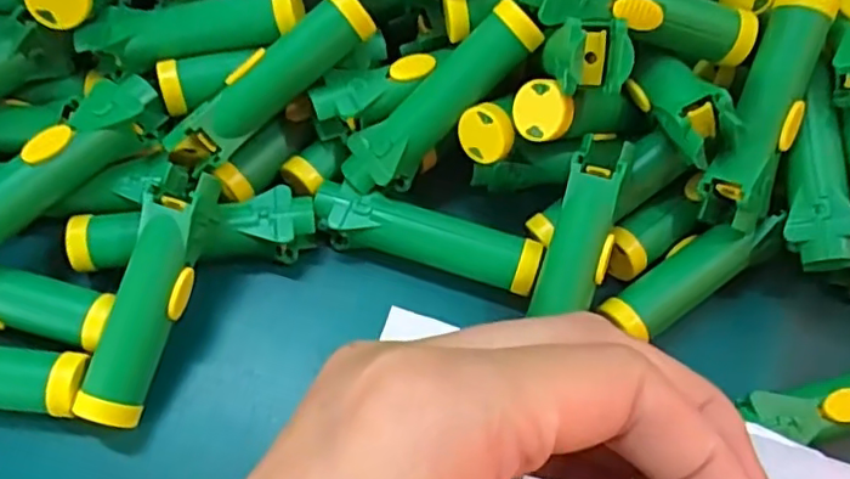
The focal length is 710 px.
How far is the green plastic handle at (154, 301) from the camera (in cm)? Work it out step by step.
Edges: (204, 173), (116, 427)
Actual size: about 8.4 cm
Size in pixels = sqrt((204 - 116)^2 + (427 - 173)^2) = 269 px
Distance = focal length * actual size / size in pixels = 710 * 8.4 / 269 = 22.2 cm
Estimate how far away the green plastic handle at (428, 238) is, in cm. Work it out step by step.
Edges: (313, 207), (539, 266)
Actual size: about 8.3 cm
Size in pixels = sqrt((539 - 313)^2 + (266 - 207)^2) = 234 px
Distance = focal length * actual size / size in pixels = 710 * 8.3 / 234 = 25.2 cm
